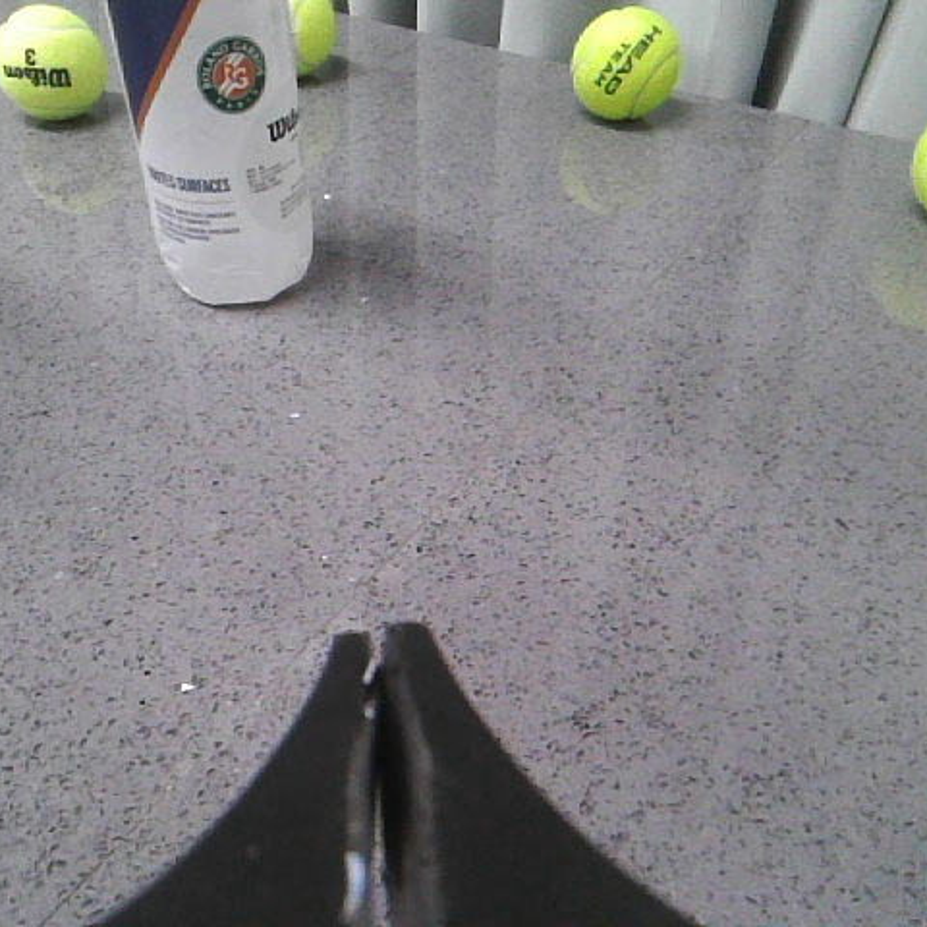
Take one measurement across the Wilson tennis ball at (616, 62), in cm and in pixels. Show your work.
Physical size: about 6.5 cm
Edges: (570, 62), (680, 62)
Size in the image = 680 - 570 = 110 px
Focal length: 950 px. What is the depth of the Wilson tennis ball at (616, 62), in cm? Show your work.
Distance = focal length * physical size / size in the image = 950 * 6.5 / 110 = 56.1 cm
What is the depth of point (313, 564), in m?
0.33
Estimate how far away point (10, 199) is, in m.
0.53
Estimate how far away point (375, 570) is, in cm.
32.8
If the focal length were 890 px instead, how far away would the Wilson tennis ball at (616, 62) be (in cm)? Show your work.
Distance = focal length * physical size / size in the image = 890 * 6.5 / 110 = 52.6 cm
